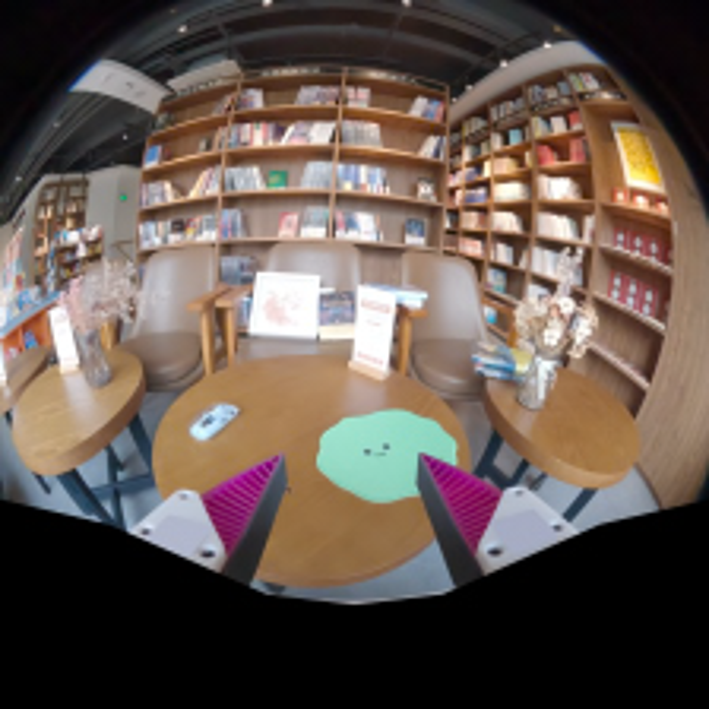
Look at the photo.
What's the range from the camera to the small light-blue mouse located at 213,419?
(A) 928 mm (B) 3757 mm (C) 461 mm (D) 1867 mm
C
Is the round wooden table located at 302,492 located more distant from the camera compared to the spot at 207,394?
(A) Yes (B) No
B
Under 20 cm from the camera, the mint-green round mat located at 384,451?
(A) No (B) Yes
A
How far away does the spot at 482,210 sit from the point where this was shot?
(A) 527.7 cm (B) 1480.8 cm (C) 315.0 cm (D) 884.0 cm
C
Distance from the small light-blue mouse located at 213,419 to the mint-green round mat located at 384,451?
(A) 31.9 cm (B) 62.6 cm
A
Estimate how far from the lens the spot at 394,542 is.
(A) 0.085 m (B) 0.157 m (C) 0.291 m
C
